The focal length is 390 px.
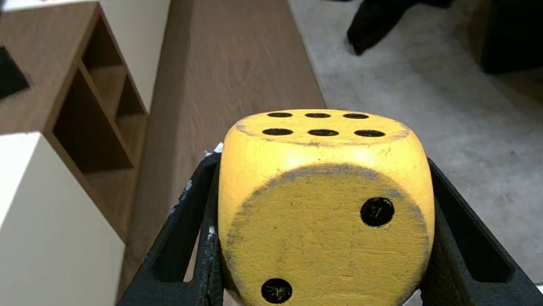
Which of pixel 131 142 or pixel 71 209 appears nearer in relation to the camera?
pixel 71 209

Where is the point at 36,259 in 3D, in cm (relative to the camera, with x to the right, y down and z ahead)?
(-27.6, 12.5, 45.8)

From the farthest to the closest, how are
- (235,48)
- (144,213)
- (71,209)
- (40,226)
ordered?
(235,48)
(144,213)
(71,209)
(40,226)

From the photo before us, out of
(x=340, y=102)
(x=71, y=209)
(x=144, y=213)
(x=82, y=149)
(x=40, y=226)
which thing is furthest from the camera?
(x=340, y=102)

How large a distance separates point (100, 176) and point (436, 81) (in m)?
0.91

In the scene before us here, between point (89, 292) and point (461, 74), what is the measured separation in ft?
3.53

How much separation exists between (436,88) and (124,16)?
81.9 centimetres

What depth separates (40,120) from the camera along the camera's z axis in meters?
0.52

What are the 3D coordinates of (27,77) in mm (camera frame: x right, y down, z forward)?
(-357, -109, 588)

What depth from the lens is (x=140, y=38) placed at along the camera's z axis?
96.5 centimetres

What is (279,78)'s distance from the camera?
119.7 cm

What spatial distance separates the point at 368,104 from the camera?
108.3cm

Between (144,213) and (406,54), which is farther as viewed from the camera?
(406,54)

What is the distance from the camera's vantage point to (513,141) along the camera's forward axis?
3.077 feet

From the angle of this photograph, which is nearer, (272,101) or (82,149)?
(82,149)

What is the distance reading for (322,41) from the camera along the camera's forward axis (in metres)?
1.31

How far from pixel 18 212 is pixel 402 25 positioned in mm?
1242

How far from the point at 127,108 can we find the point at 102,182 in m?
0.20

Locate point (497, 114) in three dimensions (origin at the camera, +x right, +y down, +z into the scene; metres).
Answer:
(0.582, -0.100, 1.006)

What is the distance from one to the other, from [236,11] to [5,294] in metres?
1.30

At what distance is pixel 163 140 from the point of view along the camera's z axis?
106.0 centimetres

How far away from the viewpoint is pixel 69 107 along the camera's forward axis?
70.0cm

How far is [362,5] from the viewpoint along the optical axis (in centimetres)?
138.5
